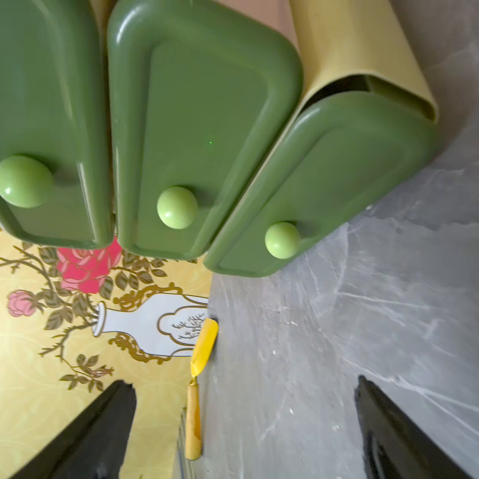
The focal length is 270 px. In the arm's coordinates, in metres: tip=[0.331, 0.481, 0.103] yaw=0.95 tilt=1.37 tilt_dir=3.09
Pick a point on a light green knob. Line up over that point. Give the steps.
Light green knob: pixel (282, 236)
Going straight down, the gripper lands at: (426, 398)
Error right in the image ~ -0.028 m
Error up in the image ~ 0.083 m
Image right, in the arm's axes = (cos(yaw), sin(yaw)) = (cos(0.95), sin(0.95)) = (0.582, 0.813)
Image up, in the arm's axes = (-sin(yaw), cos(yaw)) = (-0.813, 0.582)
Move = error right * image right + error up * image up = -0.028 * (0.582, 0.813) + 0.083 * (-0.813, 0.582) = (-0.084, 0.026) m
New position = tip + move = (0.331, 0.481) + (-0.084, 0.026) = (0.247, 0.507) m
Distance to move = sqrt((-0.084)**2 + 0.026**2) = 0.088 m
Lined up before the move (within 0.02 m)? 0.088 >= 0.02, so no
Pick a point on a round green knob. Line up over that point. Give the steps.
Round green knob: pixel (24, 183)
Going straight down, the gripper lands at: (426, 398)
Error right in the image ~ -0.032 m
Error up in the image ~ 0.085 m
Image right, in the arm's axes = (cos(yaw), sin(yaw)) = (cos(0.95), sin(0.95)) = (0.582, 0.813)
Image up, in the arm's axes = (-sin(yaw), cos(yaw)) = (-0.813, 0.582)
Move = error right * image right + error up * image up = -0.032 * (0.582, 0.813) + 0.085 * (-0.813, 0.582) = (-0.088, 0.023) m
New position = tip + move = (0.331, 0.481) + (-0.088, 0.023) = (0.243, 0.504) m
Distance to move = sqrt((-0.088)**2 + 0.023**2) = 0.091 m
Lined up before the move (within 0.02 m)? 0.091 >= 0.02, so no
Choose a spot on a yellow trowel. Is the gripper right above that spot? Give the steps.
Yellow trowel: pixel (202, 348)
Going straight down, the gripper lands at: (426, 398)
Error right in the image ~ -0.342 m
Error up in the image ~ 0.068 m
Image right, in the arm's axes = (cos(yaw), sin(yaw)) = (cos(0.95), sin(0.95)) = (0.582, 0.813)
Image up, in the arm's axes = (-sin(yaw), cos(yaw)) = (-0.813, 0.582)
Move = error right * image right + error up * image up = -0.342 * (0.582, 0.813) + 0.068 * (-0.813, 0.582) = (-0.254, -0.238) m
New position = tip + move = (0.331, 0.481) + (-0.254, -0.238) = (0.077, 0.243) m
Distance to move = sqrt((-0.254)**2 + (-0.238)**2) = 0.348 m
Lined up (within 0.02 m)? 0.348 >= 0.02, so no
